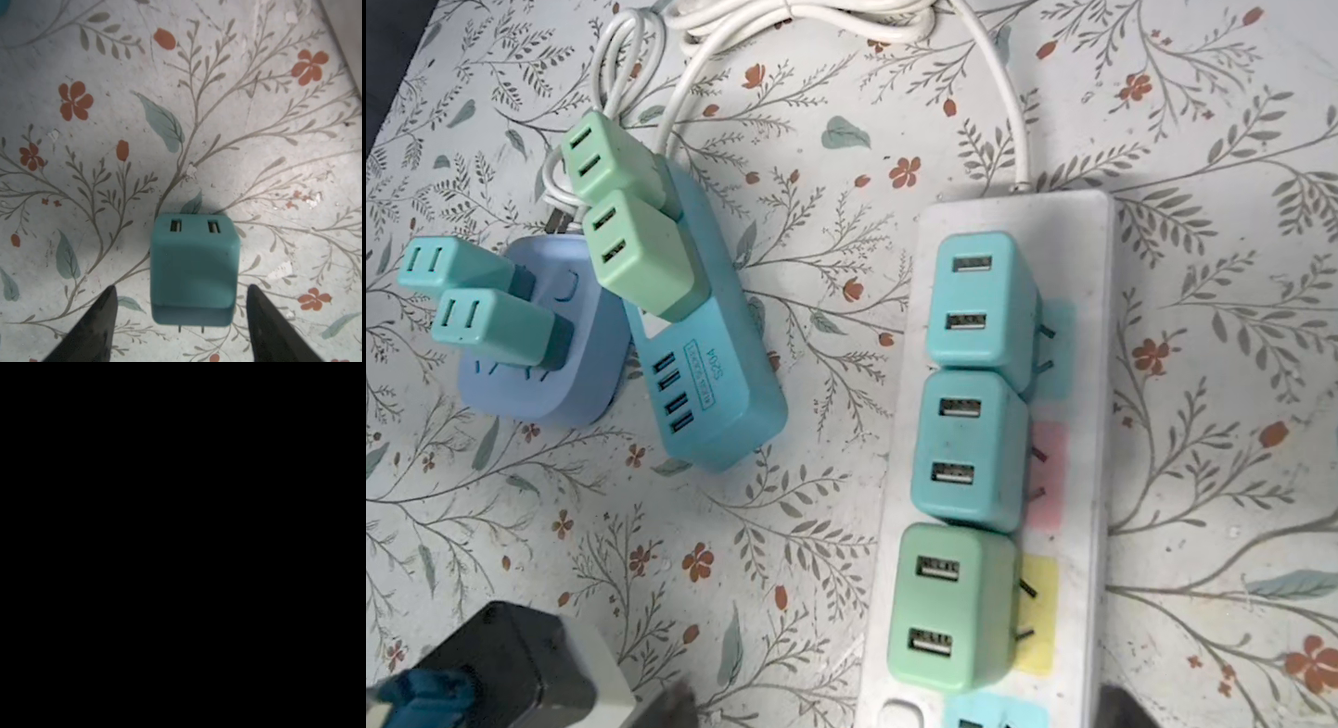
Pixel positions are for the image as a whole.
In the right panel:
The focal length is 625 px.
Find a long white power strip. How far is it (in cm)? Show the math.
Location: (1082, 419)
Endpoints: (876, 557), (1104, 570)
Span in pixels = √((1104 - 876)² + (570 - 557)²) = 228 px
Real span ≈ 7.9 cm
Distance = focal length × real span / span in pixels = 625 × 7.9 / 228 = 21.7 cm
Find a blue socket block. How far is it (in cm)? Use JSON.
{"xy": [724, 409], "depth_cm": 27.2}
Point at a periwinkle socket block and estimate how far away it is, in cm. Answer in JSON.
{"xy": [548, 395], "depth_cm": 31.9}
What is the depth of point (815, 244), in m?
0.316
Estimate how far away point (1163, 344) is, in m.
0.238
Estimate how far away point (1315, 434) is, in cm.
21.1
